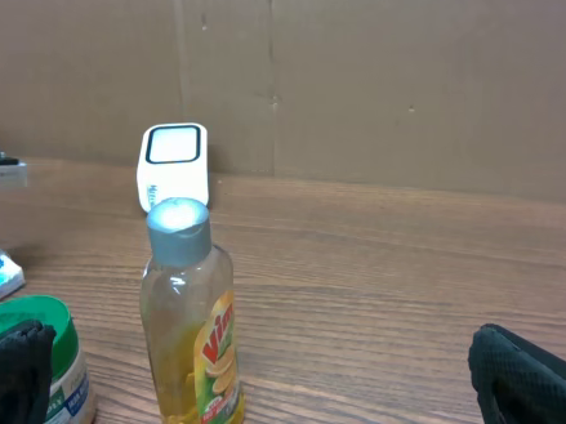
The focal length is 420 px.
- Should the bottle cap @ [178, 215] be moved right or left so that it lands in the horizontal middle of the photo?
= right
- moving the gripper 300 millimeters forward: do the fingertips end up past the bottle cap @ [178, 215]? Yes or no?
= Yes.
